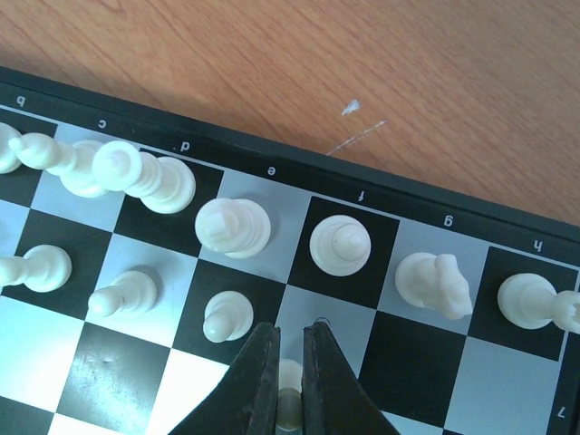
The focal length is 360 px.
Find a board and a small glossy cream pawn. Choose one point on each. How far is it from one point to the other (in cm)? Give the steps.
Board: at (82, 373), depth ≈ 11.9 cm
Small glossy cream pawn: at (43, 269), depth ≈ 11.2 cm
Offset in the image plane ≈ 3.7 cm
Depth offset = 11.9 - 11.2 = 0.7 cm
Straight-line distance = √(offset in the image plane² + depth offset²) = √(3.7² + 0.7²) = 3.8 cm
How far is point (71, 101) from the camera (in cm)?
12.7
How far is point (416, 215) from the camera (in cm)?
12.2
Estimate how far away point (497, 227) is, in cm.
12.1
